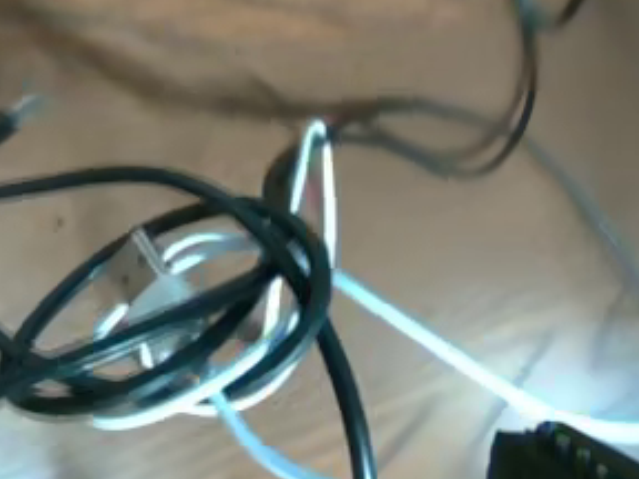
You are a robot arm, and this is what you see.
What's the camera's distance to pixel (569, 240)? A rough figure will do.
18 inches

Estimate the real-world distance between pixel (569, 240) and pixel (577, 43). A rough figure will do.
5 inches

Depth estimate for pixel (620, 378), please. A rough figure will do.
20 inches

Pixel (32, 36) from pixel (620, 378), distance? A rough figure will do.
17 inches

